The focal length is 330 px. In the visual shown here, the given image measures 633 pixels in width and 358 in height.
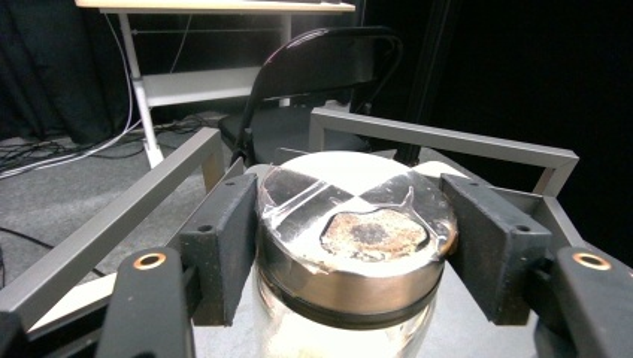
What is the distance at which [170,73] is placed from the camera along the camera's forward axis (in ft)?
5.858

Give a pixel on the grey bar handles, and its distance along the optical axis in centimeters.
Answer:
(448, 140), 25.5 centimeters

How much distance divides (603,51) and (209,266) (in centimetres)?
120.6

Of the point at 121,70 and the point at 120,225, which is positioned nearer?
the point at 120,225

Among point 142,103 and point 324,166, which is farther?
point 142,103

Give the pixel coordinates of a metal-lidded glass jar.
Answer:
(357,239)

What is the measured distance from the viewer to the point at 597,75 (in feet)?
2.975

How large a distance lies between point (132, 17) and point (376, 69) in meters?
1.478

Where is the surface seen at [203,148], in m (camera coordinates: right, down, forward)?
(-0.072, -0.020, 0.208)

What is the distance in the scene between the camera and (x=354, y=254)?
7.1 cm

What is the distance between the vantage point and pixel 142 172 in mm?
1699

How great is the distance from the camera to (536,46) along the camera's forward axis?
101.1 cm

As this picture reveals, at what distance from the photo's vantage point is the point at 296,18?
184.4 cm

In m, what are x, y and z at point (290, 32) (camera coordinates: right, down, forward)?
(-0.147, -0.835, 1.826)

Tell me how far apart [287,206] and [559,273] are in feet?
0.196

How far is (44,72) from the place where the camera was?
1.648m

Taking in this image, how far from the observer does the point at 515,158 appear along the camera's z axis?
9.56 inches
